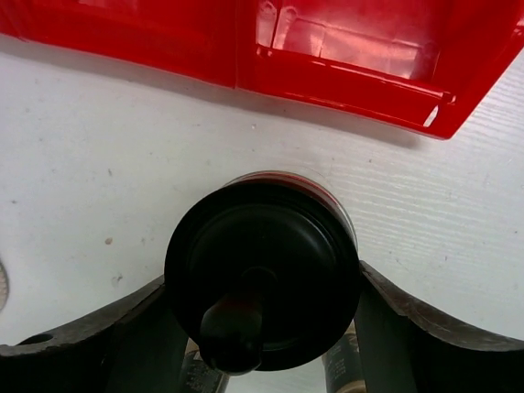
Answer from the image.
<question>The black knobbed lid vs the red tray, which is nearer the lens?</question>
<answer>the black knobbed lid</answer>
<question>Quick check: the black knobbed lid wider than 110 mm? Yes or no?</question>
<answer>no</answer>
